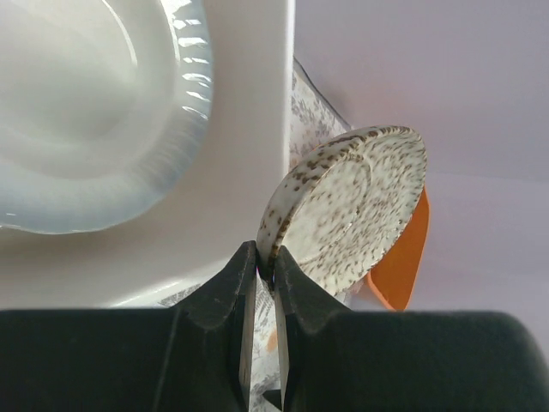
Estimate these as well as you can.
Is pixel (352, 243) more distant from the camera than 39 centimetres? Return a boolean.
False
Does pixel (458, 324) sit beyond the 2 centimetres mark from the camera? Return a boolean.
True
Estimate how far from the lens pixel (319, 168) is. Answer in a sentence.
In this image, the depth of pixel (319, 168) is roughly 13.1 centimetres.
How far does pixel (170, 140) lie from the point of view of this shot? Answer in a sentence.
Pixel (170, 140) has a depth from the camera of 21.9 centimetres.
